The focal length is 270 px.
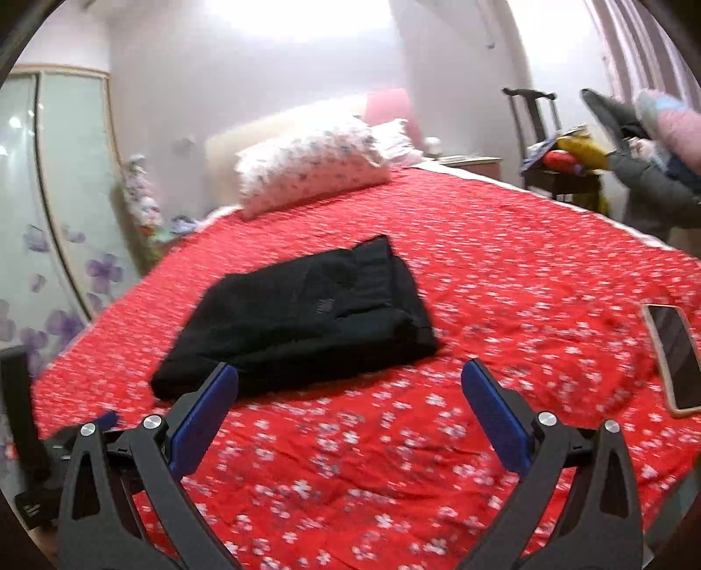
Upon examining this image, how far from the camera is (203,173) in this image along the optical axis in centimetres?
172.0

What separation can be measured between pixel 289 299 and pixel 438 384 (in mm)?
197

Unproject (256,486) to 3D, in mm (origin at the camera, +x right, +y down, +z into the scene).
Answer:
(-66, 140, 139)

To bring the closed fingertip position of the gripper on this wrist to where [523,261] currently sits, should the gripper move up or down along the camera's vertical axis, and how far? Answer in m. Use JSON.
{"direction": "up", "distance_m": 0.071}

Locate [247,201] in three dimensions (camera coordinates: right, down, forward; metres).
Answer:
(-0.476, -0.378, 1.123)

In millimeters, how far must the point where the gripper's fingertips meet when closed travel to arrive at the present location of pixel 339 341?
101

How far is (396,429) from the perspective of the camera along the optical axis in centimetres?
16.6

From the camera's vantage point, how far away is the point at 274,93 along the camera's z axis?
60.15 inches

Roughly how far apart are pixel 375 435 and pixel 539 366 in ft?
0.453

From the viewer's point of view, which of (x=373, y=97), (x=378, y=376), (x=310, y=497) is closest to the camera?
(x=310, y=497)

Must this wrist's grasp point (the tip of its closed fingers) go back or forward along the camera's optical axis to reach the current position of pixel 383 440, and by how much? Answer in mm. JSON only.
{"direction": "forward", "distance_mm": 31}

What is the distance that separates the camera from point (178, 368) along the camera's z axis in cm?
24.5

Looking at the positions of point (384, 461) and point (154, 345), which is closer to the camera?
point (384, 461)

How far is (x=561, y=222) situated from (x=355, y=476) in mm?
579

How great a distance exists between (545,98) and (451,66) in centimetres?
77.3

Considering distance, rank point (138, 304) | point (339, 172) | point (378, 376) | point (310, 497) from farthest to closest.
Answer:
point (339, 172), point (138, 304), point (378, 376), point (310, 497)

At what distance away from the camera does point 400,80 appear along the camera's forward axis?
1543mm

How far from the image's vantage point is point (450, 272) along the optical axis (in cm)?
36.7

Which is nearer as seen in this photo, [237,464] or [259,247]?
[237,464]

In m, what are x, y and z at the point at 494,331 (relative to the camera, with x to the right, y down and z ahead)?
(0.141, 0.046, 0.235)

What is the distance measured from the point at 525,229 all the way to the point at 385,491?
0.504 meters

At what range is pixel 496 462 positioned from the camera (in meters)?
0.122

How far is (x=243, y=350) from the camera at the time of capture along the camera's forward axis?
0.251 m

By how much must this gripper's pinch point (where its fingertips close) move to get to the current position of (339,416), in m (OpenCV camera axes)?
(-0.010, 0.065, 0.060)

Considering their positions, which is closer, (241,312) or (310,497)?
(310,497)

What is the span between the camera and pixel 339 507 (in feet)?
0.417

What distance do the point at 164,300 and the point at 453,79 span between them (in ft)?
7.530
